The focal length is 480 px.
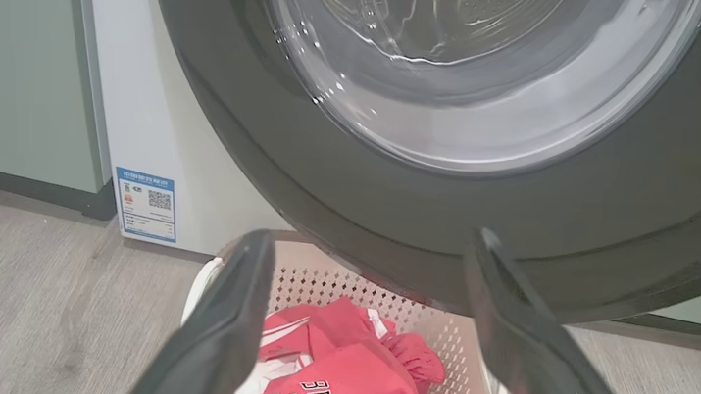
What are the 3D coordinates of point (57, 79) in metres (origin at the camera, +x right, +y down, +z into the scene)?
(-0.317, -0.127, 0.540)

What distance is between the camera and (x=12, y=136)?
23.57 inches

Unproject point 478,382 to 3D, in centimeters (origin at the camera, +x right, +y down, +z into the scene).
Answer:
(13.4, 19.3, 48.1)

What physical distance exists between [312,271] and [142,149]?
9.57 inches

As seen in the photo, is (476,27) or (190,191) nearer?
(476,27)

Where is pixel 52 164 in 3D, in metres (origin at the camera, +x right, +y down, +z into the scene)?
(-0.371, -0.041, 0.619)

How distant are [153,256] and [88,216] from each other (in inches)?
4.88

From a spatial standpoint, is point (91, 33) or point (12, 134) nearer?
point (91, 33)

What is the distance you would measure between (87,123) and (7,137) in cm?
11.7

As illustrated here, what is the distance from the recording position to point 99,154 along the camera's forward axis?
601 millimetres

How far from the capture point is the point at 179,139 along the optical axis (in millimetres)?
556

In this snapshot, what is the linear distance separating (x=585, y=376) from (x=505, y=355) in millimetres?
15

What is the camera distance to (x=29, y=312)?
0.60 m

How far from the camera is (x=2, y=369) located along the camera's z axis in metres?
0.54

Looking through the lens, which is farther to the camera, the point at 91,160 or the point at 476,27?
the point at 91,160

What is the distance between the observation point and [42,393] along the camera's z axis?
0.52m

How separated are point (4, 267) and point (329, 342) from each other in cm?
45.0

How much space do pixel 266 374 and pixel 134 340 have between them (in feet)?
0.56

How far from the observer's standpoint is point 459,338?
0.54 m

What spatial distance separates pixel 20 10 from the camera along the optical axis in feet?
1.62

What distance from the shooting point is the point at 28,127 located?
58.6 cm
